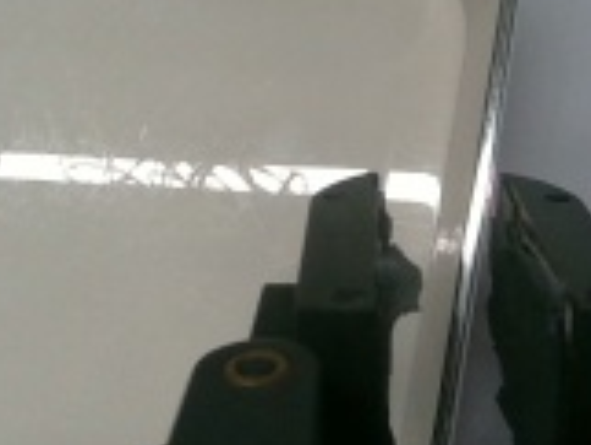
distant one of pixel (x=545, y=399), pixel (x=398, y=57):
Pixel (x=398, y=57)
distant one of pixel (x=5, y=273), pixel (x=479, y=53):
Pixel (x=5, y=273)
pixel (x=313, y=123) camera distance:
13.7 cm
